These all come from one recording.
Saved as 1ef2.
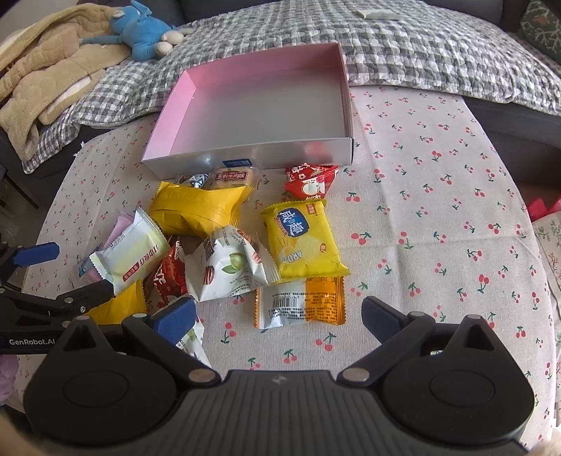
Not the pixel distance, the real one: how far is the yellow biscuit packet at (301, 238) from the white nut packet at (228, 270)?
About 7 centimeters

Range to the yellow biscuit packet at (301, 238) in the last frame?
About 21 centimeters

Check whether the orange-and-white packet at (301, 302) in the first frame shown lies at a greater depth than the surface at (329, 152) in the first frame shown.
No

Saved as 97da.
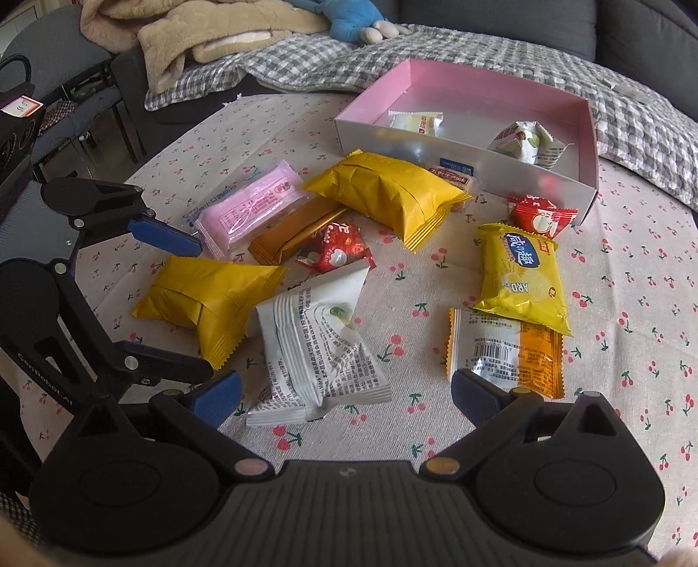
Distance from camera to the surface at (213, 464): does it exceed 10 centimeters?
No

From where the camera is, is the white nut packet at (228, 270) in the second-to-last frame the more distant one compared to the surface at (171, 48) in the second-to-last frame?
No

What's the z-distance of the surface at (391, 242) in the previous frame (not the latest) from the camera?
About 22 centimeters

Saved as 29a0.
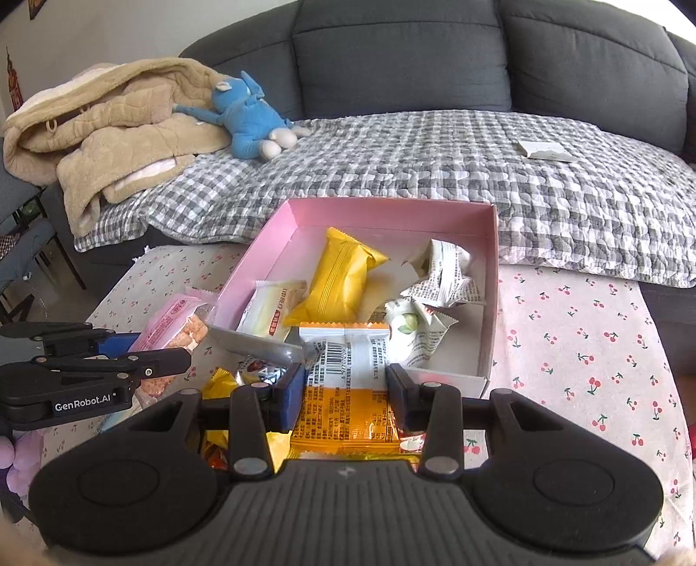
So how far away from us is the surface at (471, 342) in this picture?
About 26 centimeters

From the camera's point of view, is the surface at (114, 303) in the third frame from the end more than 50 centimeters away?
No

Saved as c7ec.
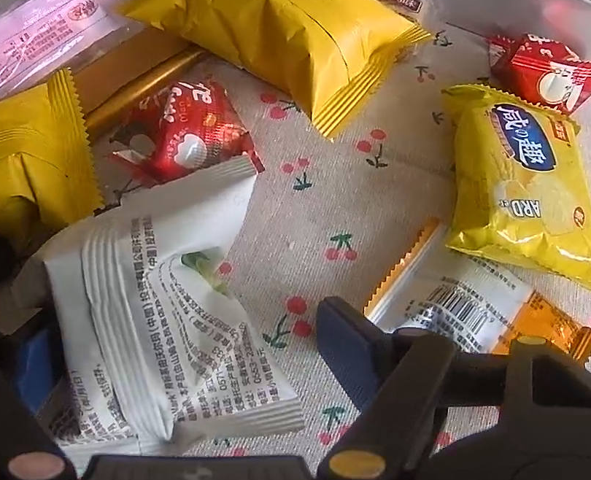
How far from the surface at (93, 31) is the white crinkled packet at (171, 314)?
About 16 centimeters

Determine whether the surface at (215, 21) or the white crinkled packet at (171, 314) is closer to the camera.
The white crinkled packet at (171, 314)

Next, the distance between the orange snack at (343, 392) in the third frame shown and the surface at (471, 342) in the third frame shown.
About 17 centimeters

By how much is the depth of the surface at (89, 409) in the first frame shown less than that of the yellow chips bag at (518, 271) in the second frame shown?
14 centimeters

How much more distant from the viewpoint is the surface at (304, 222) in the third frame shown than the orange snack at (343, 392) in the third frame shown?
About 29 centimeters

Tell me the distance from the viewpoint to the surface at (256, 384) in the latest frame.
About 12 centimeters

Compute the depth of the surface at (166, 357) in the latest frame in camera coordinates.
About 12 centimeters

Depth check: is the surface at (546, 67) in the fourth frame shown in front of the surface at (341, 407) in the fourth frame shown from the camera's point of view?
No

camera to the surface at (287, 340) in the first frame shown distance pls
About 20 centimeters

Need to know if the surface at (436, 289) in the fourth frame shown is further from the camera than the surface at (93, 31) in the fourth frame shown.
No

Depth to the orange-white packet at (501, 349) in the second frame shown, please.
About 16 centimeters

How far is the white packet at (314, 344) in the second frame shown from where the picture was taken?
About 15 centimeters

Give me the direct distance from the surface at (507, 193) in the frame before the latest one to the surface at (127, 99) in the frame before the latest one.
About 95 centimeters

